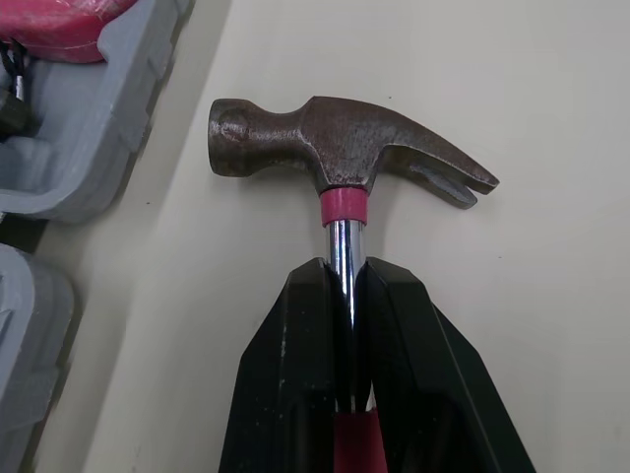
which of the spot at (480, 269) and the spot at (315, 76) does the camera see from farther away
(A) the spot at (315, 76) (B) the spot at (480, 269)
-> A
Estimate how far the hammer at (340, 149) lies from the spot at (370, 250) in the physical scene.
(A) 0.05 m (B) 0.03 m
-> B
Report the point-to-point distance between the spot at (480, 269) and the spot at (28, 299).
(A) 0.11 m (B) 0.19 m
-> A
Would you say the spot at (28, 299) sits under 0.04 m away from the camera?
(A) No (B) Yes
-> A
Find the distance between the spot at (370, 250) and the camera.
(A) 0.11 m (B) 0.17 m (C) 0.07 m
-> A
